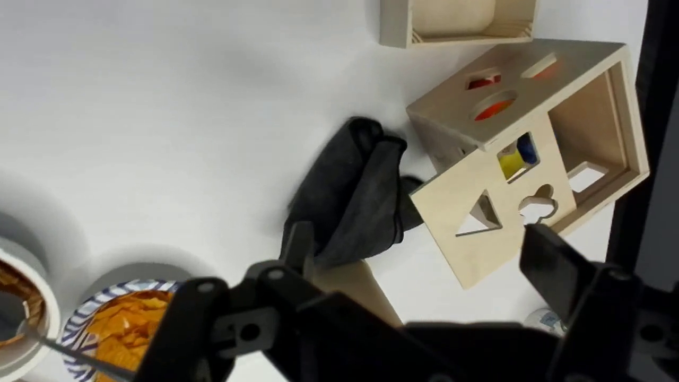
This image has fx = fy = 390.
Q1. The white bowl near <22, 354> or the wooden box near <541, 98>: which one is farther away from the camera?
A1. The white bowl

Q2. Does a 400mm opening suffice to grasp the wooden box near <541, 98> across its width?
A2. Yes

